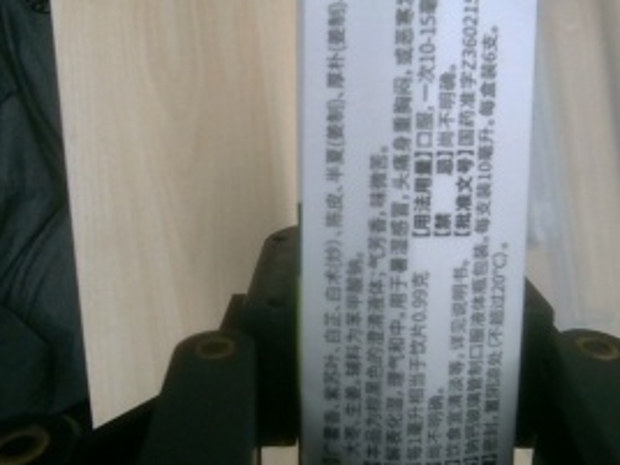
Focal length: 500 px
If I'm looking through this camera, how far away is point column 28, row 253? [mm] Approximately 373 mm.
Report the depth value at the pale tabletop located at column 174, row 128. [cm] I'd say 27.5 cm.
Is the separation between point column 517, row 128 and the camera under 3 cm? Nope.
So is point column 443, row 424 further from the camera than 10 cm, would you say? Nope.
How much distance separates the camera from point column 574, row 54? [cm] It's 27.3 cm away.
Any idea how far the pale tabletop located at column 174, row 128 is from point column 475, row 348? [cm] approx 23.9 cm
